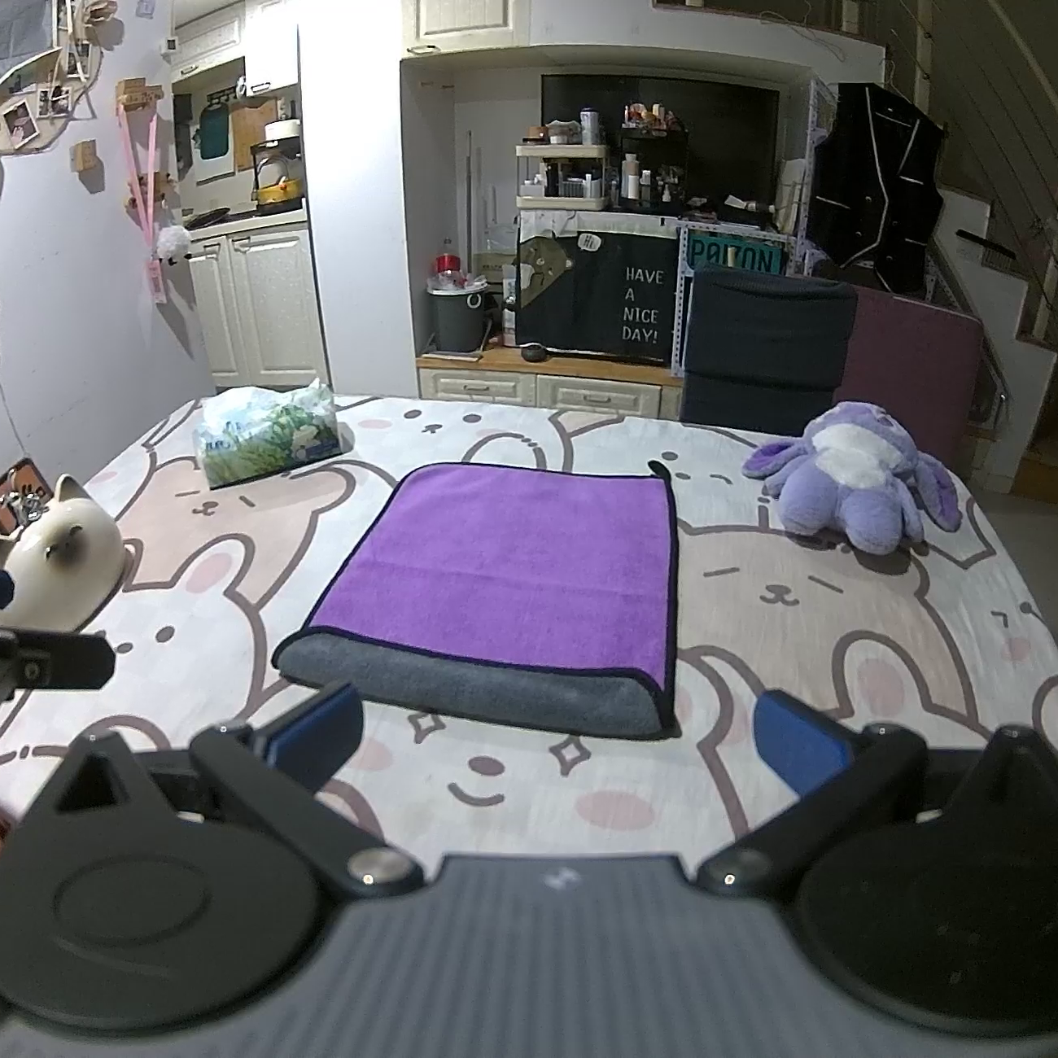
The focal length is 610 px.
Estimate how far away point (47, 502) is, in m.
0.444
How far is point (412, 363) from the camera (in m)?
2.362
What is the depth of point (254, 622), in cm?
47.7
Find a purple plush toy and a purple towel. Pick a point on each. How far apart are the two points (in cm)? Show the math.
Purple plush toy: at (850, 475), depth ≈ 56.1 cm
Purple towel: at (498, 592), depth ≈ 51.0 cm
Offset in the image plane ≈ 36.2 cm
Depth offset = 56.1 − 51.0 = 5.1 cm
Straight-line distance = √(offset in the image plane² + depth offset²) = √(36.2² + 5.1²) = 36.6 cm
